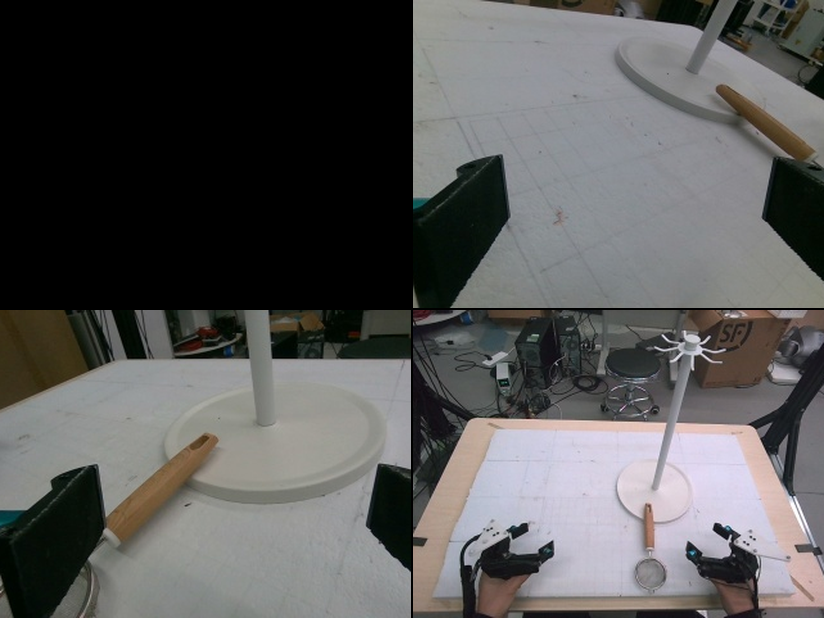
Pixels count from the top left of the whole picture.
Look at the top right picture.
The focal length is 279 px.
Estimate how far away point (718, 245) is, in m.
0.168
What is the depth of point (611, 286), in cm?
12.9
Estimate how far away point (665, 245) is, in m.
0.157
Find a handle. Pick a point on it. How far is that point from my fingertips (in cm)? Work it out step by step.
Where the fingertips would meet: at (633, 169), depth ≈ 11.2 cm
Handle: at (763, 121), depth ≈ 28.4 cm
Forward = object depth − fingertip depth = 28.4 − 11.2 = 17.2 cm
Right of the fingertips ≈ 14.9 cm
Down from the fingertips ≈ -3.9 cm
Total distance = √(forward² + right² + down²) = √(17.2² + 14.9² + (-3.9)²) = 23.1 cm
